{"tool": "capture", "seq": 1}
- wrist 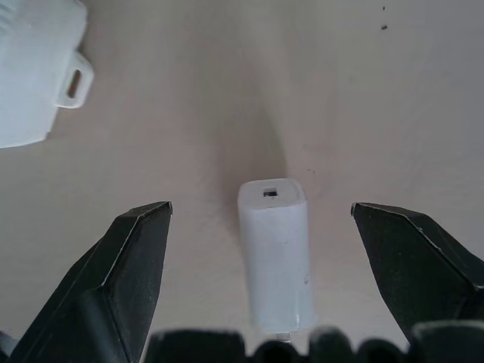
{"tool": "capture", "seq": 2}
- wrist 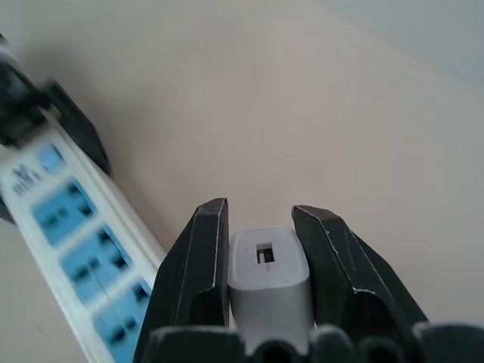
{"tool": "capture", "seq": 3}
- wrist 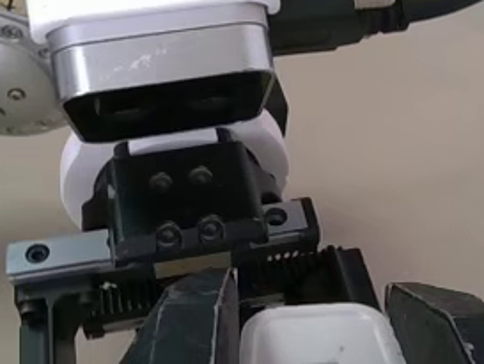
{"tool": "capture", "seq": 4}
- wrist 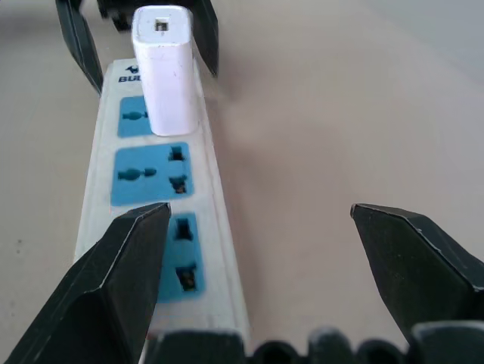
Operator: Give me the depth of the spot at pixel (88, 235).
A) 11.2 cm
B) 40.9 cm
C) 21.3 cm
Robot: A
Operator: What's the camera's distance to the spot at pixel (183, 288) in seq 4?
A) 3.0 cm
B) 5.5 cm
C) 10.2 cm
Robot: C
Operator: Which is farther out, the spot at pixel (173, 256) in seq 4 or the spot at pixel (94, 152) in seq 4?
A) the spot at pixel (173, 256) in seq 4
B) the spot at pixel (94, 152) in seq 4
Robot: B
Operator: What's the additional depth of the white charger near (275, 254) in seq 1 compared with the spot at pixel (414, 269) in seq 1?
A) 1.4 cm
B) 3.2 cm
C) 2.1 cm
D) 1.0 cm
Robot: B
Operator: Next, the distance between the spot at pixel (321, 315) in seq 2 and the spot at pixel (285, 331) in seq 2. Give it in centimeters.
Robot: 1.1 cm
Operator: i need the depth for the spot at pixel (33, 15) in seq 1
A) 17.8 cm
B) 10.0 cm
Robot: B
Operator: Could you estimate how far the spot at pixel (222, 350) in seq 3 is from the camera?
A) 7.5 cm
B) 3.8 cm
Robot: A
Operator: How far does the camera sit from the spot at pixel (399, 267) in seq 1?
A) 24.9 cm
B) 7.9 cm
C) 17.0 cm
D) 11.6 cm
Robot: B
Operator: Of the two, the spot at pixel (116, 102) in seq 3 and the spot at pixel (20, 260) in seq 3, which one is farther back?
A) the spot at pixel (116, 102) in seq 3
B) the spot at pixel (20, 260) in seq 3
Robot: B
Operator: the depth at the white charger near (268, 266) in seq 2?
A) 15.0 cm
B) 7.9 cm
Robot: B
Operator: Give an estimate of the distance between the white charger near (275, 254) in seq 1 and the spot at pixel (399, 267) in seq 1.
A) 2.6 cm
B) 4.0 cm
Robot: B
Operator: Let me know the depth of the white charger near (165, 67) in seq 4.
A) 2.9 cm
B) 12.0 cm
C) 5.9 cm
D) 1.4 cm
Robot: B
